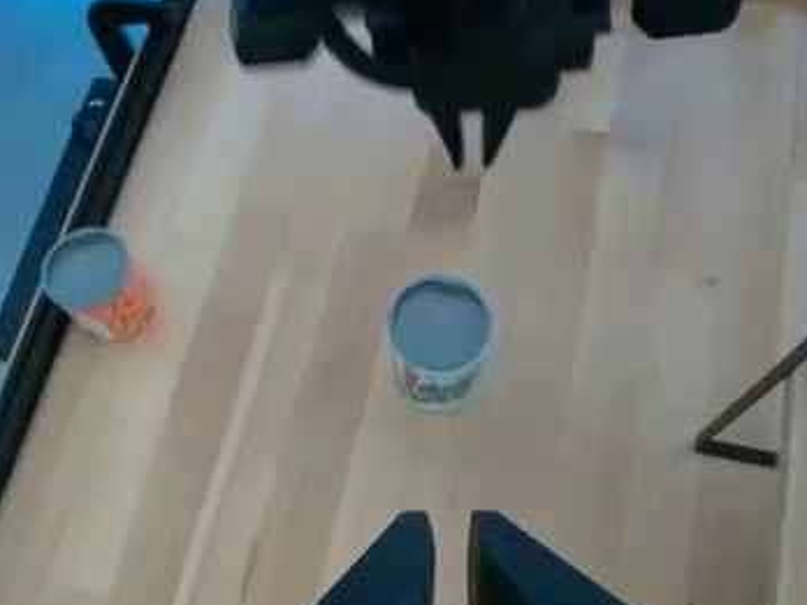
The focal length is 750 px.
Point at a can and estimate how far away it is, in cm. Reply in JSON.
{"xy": [439, 311], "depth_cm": 48.0}
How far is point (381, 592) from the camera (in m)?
0.077
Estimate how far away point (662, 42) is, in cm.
63.9
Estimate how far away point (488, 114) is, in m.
0.323
